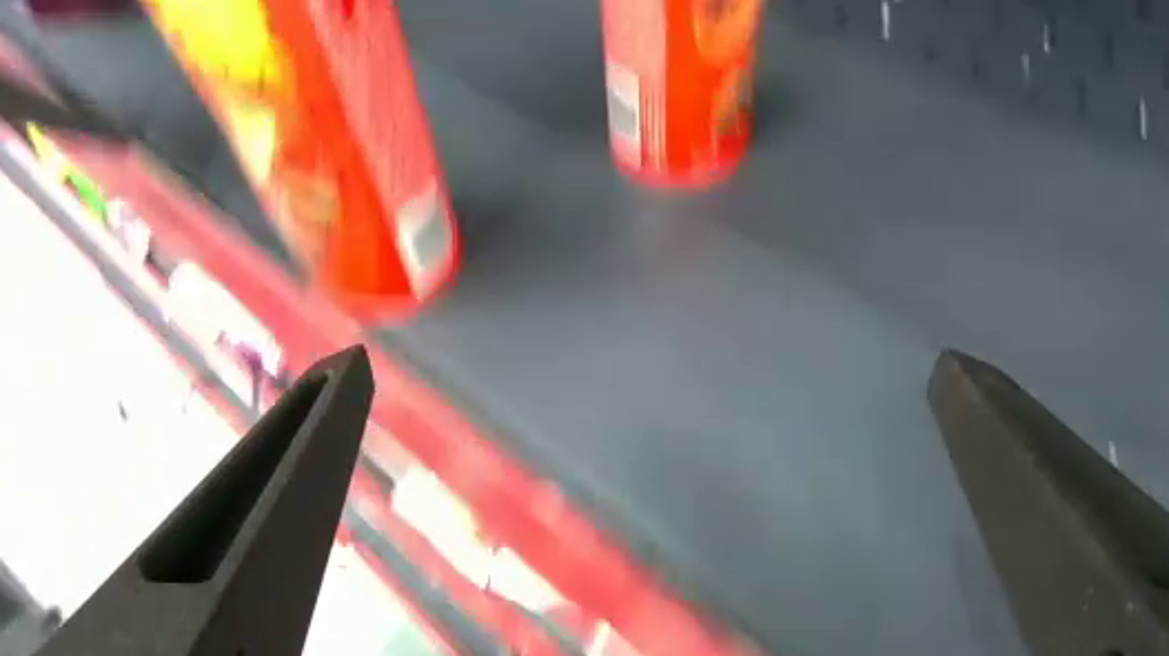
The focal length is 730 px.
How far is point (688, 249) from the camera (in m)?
0.31
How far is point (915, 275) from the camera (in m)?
0.29
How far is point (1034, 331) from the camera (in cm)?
27.7
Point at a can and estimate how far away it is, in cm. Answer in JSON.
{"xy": [679, 41], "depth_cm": 28.0}
